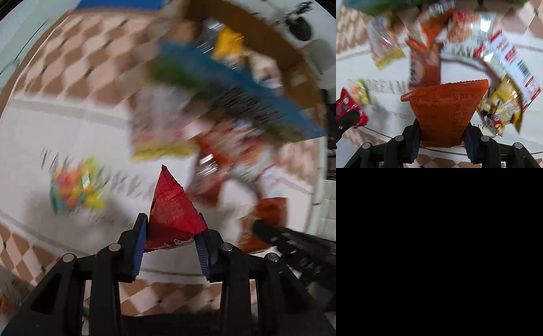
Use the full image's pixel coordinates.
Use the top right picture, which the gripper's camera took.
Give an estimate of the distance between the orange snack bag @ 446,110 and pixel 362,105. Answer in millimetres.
336mm.
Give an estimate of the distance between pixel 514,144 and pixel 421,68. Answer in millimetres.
204mm.
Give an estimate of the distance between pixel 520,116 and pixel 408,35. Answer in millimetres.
277mm.
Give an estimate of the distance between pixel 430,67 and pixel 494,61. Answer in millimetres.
123mm.
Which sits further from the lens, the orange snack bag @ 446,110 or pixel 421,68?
Pixel 421,68.
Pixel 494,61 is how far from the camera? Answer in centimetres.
18.5cm.
